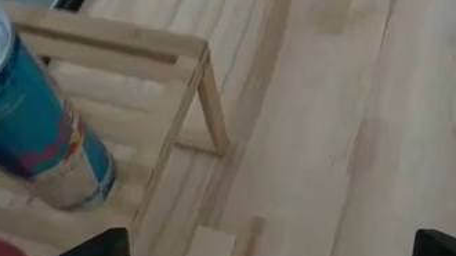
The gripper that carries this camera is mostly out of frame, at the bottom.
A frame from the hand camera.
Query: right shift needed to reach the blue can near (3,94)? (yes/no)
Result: No
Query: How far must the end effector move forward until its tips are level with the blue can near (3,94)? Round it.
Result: 9 centimeters
